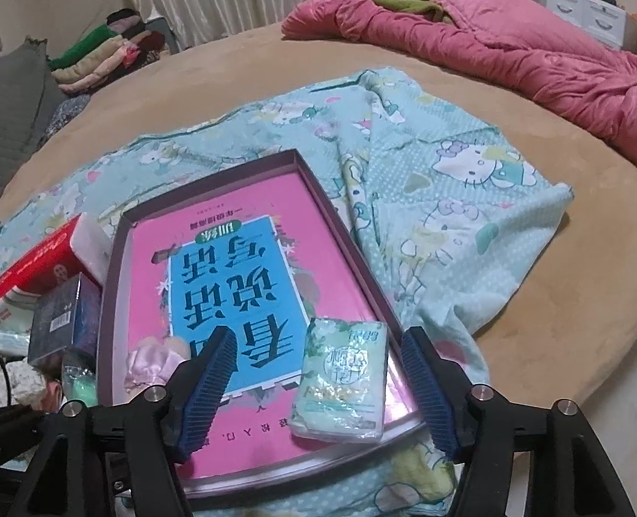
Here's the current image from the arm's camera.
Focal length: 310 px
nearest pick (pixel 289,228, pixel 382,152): Pixel 289,228
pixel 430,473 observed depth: 0.145 m
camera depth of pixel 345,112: 0.446 m
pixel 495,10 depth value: 0.525 m
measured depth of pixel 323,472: 0.150 m
